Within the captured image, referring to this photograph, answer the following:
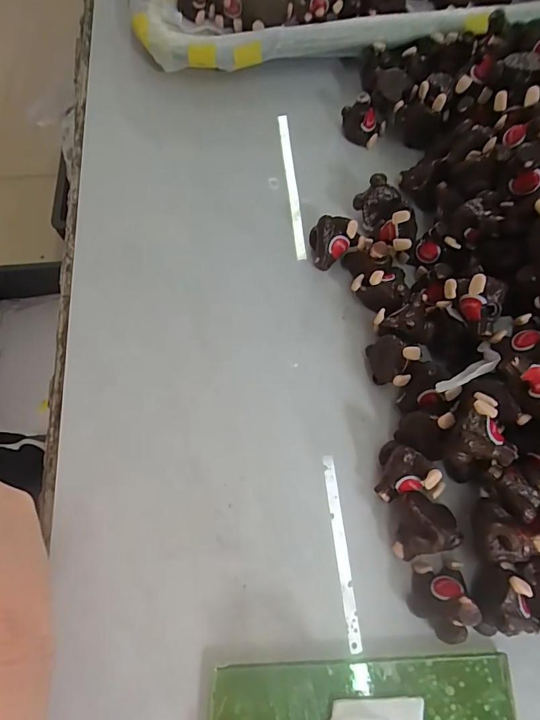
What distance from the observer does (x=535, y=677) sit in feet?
0.493

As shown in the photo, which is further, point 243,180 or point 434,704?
point 243,180

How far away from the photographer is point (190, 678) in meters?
0.150

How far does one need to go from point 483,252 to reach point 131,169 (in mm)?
191

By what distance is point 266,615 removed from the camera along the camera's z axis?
15.8 centimetres

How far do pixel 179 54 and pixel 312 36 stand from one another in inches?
2.91

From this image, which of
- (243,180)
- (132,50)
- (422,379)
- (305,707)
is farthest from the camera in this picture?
(132,50)

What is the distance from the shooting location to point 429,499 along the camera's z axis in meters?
0.163

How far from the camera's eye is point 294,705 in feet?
0.470

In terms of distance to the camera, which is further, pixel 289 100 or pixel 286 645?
pixel 289 100

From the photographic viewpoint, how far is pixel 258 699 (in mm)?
144

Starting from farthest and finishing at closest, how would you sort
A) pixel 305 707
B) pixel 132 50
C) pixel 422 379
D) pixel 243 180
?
1. pixel 132 50
2. pixel 243 180
3. pixel 422 379
4. pixel 305 707

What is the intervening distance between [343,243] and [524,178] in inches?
2.95

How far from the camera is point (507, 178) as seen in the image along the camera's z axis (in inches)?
6.81

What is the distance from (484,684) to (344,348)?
132 mm

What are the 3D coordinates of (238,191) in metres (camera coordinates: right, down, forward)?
(-0.017, -0.090, 0.230)

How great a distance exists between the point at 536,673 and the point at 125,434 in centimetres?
17.8

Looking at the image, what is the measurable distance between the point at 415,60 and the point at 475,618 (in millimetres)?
259

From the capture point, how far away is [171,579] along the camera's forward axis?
0.162 m

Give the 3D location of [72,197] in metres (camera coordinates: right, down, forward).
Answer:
(-0.109, -0.089, 0.236)

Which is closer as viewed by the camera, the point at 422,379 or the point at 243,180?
the point at 422,379

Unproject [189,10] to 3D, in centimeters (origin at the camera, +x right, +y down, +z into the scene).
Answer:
(-4.7, -20.4, 25.0)

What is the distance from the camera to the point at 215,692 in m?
0.147
